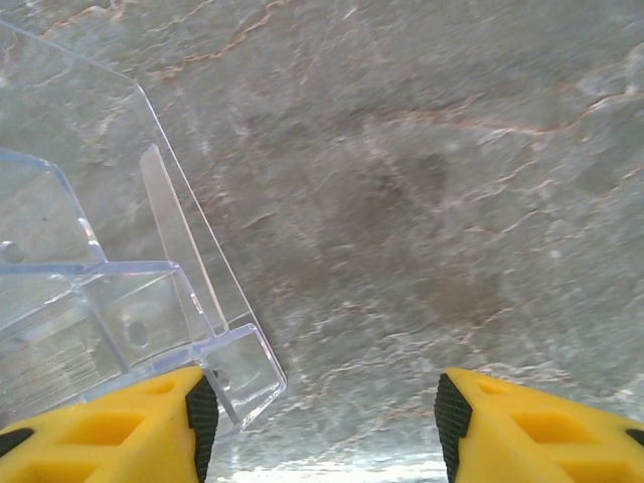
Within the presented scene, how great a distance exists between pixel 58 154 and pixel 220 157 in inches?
2.13

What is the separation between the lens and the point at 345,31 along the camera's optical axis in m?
0.105

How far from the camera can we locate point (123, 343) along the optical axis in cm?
12.5

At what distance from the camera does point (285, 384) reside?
119 millimetres

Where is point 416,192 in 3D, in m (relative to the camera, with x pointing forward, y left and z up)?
(0.107, -0.024, 0.012)

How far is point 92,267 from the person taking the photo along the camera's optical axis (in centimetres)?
12.4

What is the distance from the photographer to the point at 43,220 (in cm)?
12.6

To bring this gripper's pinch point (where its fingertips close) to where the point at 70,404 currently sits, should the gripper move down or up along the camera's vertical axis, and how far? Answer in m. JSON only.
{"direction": "down", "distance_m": 0.021}

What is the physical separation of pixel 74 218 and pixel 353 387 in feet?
0.333

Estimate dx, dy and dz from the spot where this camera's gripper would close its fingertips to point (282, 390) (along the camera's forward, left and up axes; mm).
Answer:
(26, 14, -11)

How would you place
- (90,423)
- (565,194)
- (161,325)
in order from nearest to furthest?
(90,423) → (565,194) → (161,325)

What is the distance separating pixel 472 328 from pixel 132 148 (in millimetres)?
112

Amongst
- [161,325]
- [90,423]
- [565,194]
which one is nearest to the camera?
[90,423]

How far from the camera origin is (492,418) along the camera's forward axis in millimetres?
67

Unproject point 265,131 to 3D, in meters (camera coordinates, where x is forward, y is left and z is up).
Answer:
(0.111, 0.017, 0.030)

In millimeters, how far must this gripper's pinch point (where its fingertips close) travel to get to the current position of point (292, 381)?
28

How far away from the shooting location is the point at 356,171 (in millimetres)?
108

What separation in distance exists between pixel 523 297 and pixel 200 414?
8.5 cm

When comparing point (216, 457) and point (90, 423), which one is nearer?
point (90, 423)

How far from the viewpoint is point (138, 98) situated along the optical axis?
4.58 inches

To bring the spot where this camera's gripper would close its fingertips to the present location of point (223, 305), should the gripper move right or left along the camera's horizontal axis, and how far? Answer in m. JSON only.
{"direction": "left", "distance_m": 0.031}

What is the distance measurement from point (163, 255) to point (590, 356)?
0.408ft

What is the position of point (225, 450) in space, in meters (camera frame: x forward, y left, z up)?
(0.125, 0.032, -0.068)

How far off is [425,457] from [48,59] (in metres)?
0.165

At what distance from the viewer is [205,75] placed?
11.2cm

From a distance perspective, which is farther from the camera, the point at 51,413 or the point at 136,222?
the point at 136,222
